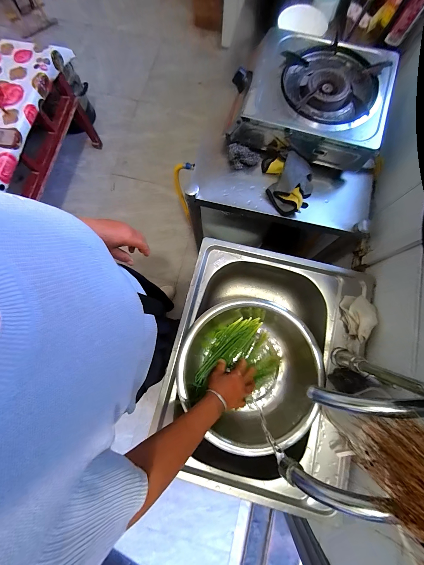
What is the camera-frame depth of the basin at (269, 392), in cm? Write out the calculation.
Edge pixels: (249, 298), (249, 457)
Actual size parallel to the image plane ≈ 39.5 cm
Size in pixels = 457 - 298 = 159 px
Focal length ≈ 230 px
Depth = focal length × actual size / size in pixels = 230 × 39.5 / 159 = 57.1 cm
